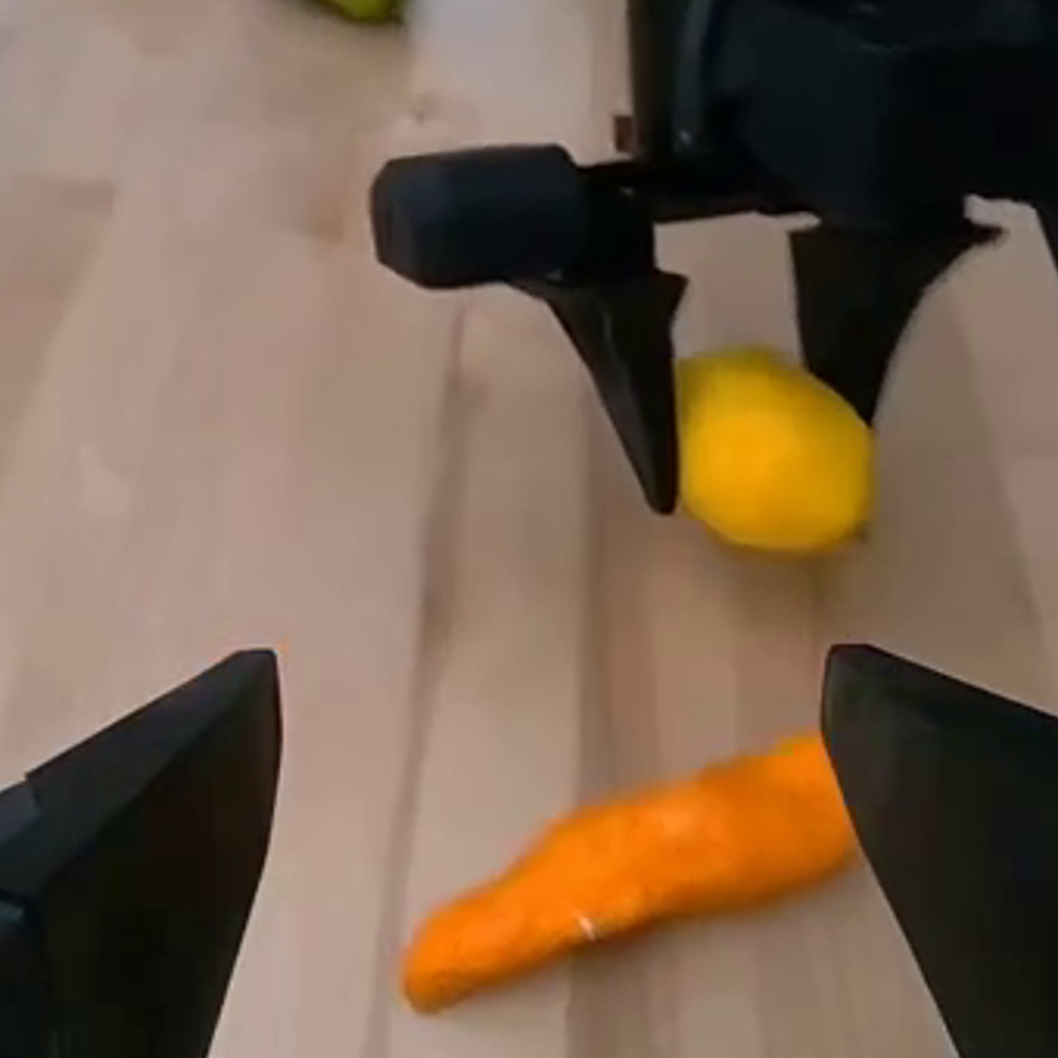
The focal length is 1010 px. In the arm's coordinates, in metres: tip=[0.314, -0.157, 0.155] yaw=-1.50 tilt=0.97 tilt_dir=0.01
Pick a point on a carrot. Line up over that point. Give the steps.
Carrot: at (704, 844)
Where the gripper would land: (442, 990)
Error right in the image ≈ 0.059 m
Error up in the image ≈ 0.028 m
Image right, in the arm's axes = (cos(yaw), sin(yaw)) = (cos(-1.50), sin(-1.50)) = (0.071, -0.997)
Image up, in the arm's axes = (-sin(yaw), cos(yaw)) = (0.997, 0.071)
Move = error right × image right + error up × image up = 0.059 × (0.071, -0.997) + 0.028 × (0.997, 0.071) = (0.032, -0.057) m
New position = tip + move = (0.314, -0.157) + (0.032, -0.057) = (0.346, -0.214) m
Distance to move = √(0.032² + (-0.057)²) = 0.065 m
Lined up already (within 0.02 m)? 0.065 ≥ 0.02, so no
